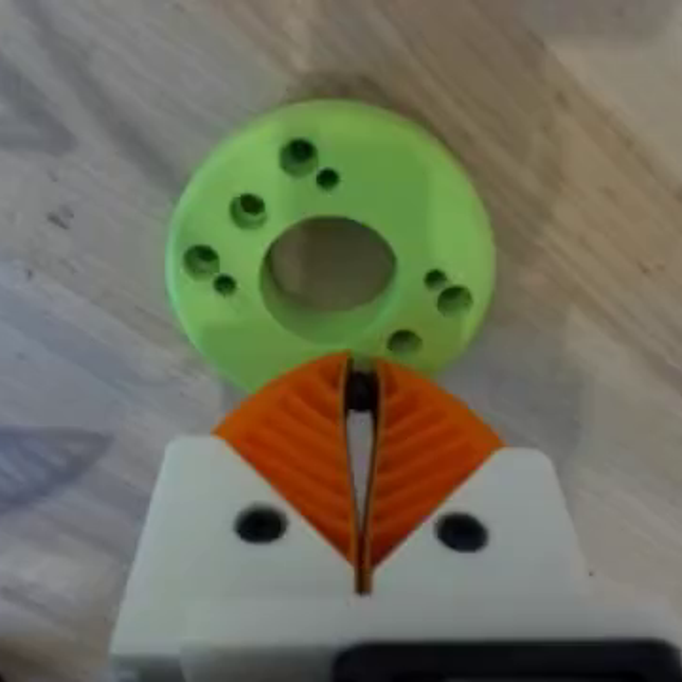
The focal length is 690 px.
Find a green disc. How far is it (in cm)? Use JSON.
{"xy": [237, 247], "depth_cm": 19.4}
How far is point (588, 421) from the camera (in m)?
0.234
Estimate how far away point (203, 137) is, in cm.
18.7
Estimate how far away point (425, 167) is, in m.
0.187
